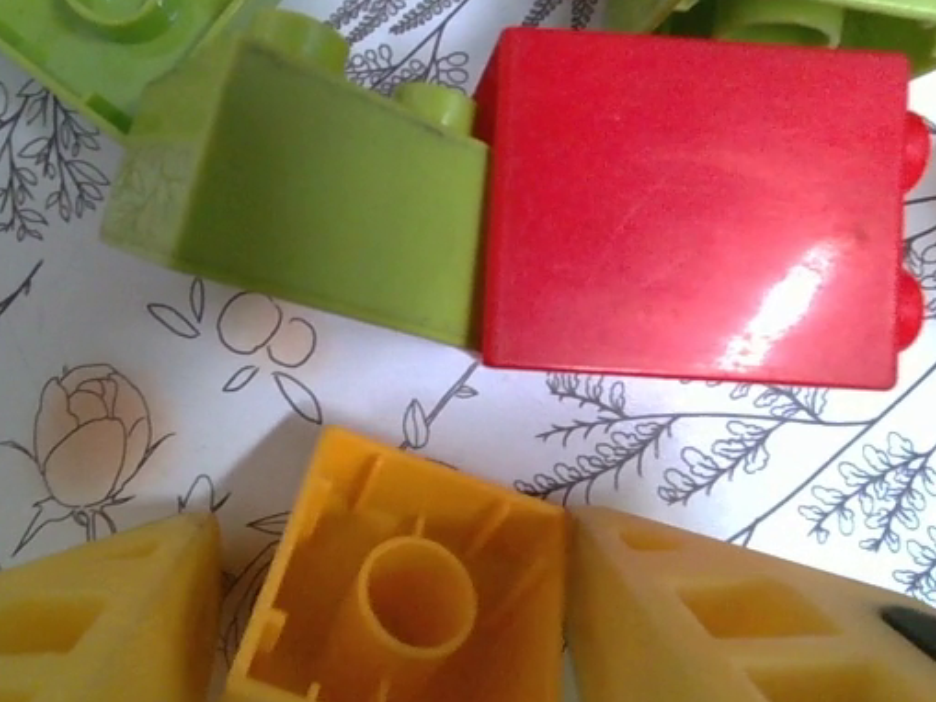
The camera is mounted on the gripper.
The horizontal offset in the image from the tool tip to the red plastic brick near column 696, row 214 is 27 millimetres right.
